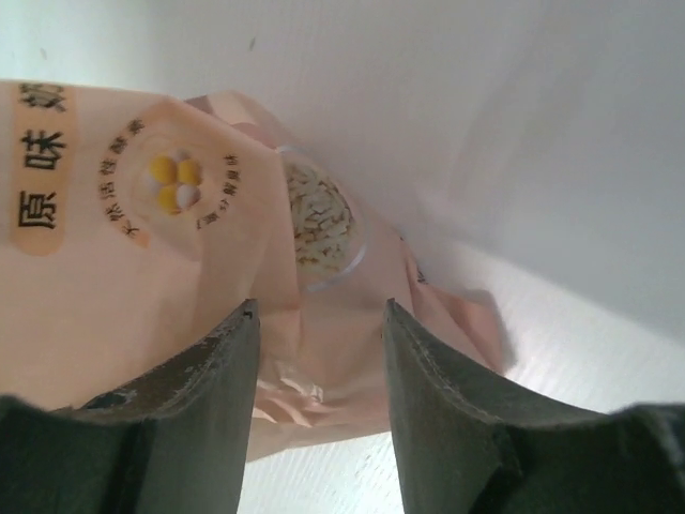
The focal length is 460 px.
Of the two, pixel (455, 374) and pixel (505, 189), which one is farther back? Pixel (505, 189).
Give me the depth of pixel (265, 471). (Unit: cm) 27.5 centimetres.
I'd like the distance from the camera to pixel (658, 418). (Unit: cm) 3.4 centimetres.
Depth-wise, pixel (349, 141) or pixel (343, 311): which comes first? Pixel (343, 311).
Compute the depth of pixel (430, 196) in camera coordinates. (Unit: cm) 17.1 centimetres.
